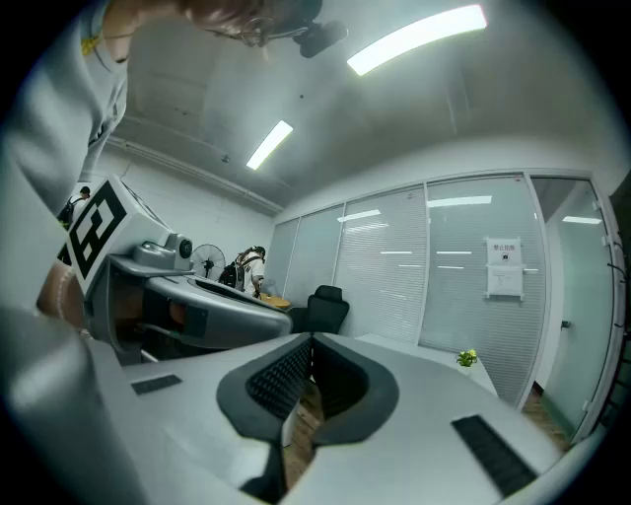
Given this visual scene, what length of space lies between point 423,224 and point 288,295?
221.6cm

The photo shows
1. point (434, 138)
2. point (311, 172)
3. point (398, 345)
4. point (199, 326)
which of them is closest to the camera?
point (199, 326)

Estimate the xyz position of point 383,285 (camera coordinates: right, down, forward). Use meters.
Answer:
(0.674, 0.292, 1.403)

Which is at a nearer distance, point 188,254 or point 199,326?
point 199,326

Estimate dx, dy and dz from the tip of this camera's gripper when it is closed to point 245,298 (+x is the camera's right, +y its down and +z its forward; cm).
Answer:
(-6.1, -1.2, 2.7)

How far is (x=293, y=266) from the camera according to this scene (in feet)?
8.59

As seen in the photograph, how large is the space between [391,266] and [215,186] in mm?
3781

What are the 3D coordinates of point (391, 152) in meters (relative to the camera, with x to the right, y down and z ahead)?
(1.046, -1.429, 1.670)

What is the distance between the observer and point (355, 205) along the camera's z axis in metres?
1.94

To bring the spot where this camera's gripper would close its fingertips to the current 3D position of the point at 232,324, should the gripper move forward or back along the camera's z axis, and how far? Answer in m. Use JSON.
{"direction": "back", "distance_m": 0.031}

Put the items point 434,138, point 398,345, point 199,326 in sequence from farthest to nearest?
1. point 434,138
2. point 398,345
3. point 199,326

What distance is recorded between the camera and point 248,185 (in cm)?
318.4

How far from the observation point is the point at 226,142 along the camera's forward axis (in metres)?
2.27

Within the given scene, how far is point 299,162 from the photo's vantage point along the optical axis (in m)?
2.77

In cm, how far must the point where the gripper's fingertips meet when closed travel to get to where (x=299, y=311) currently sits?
174.3

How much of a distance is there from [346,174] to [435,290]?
2.07m

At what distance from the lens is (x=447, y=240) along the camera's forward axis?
1.06 meters

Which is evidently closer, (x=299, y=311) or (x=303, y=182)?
(x=299, y=311)

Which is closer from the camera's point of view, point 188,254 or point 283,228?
point 188,254

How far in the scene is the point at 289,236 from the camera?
300.2 centimetres

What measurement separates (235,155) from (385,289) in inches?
140.65

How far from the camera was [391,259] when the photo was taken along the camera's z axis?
1401 mm

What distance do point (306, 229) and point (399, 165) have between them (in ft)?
5.78

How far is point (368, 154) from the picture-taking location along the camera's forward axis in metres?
1.97

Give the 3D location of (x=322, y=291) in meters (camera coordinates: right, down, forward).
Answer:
(0.084, 0.410, 1.710)

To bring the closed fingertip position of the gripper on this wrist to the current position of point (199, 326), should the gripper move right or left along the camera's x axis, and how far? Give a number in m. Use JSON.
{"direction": "left", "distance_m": 0.057}

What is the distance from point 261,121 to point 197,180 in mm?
1924
